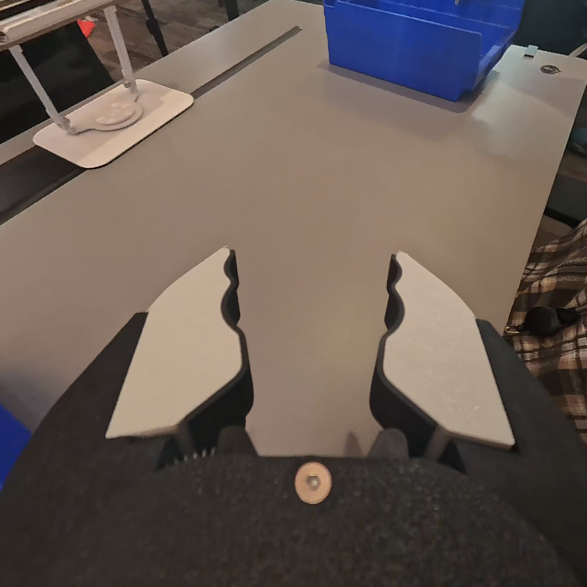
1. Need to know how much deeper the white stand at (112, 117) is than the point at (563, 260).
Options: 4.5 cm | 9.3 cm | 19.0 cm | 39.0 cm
19.0 cm
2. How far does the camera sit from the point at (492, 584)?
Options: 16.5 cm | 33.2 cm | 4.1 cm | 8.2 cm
4.1 cm
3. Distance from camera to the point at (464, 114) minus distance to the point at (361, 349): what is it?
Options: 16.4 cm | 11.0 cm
16.4 cm
